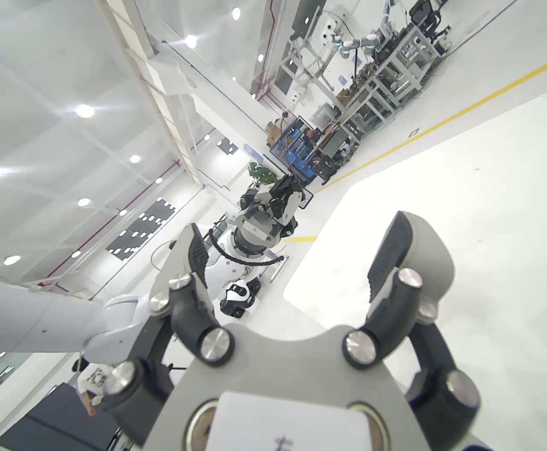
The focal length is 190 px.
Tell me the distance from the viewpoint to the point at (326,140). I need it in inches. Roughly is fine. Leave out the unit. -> 166
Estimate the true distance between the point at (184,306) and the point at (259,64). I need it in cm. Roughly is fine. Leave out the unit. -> 801
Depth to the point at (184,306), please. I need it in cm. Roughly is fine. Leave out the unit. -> 7
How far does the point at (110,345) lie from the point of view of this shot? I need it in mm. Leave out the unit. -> 341
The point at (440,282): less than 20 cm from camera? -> Yes
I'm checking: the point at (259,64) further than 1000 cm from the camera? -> No
